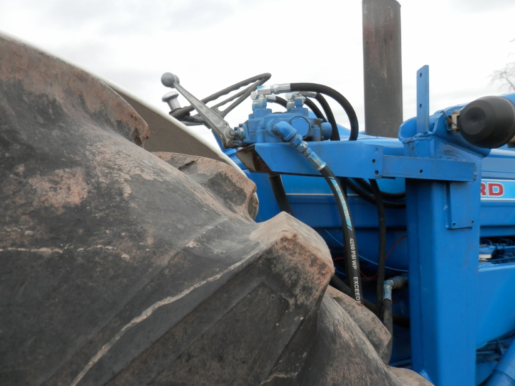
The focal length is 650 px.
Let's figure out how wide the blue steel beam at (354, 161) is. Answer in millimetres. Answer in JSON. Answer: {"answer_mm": 84}
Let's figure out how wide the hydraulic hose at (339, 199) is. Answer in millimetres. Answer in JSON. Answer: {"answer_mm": 23}
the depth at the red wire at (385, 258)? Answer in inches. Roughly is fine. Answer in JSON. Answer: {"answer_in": 66}
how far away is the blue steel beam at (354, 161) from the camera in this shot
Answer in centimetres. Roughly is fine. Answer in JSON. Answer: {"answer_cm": 155}
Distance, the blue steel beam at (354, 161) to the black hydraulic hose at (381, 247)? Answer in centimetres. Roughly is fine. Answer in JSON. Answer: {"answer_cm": 24}
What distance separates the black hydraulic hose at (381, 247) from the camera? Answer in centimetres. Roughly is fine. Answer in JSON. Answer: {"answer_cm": 163}
